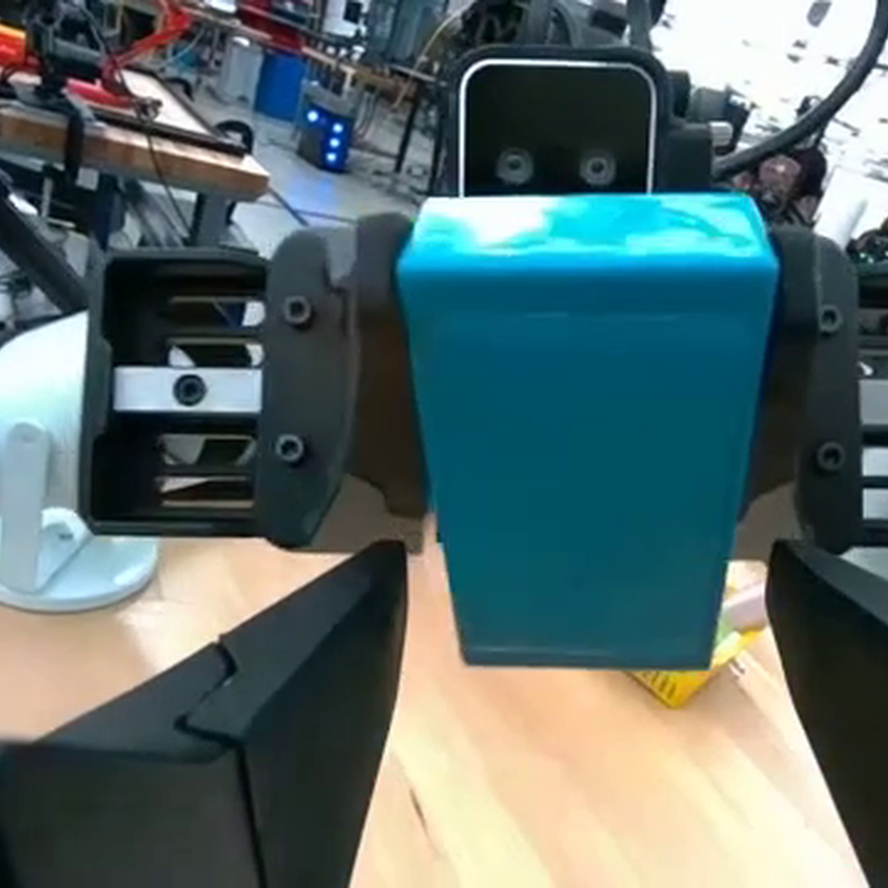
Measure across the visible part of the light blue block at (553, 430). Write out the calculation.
Real size ~ 3.9 cm
Edge pixels: (423, 430), (753, 430)
Apparent size = 753 - 423 = 330 px
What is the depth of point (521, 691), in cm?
51.1
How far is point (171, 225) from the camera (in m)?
1.910
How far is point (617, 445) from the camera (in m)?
0.096
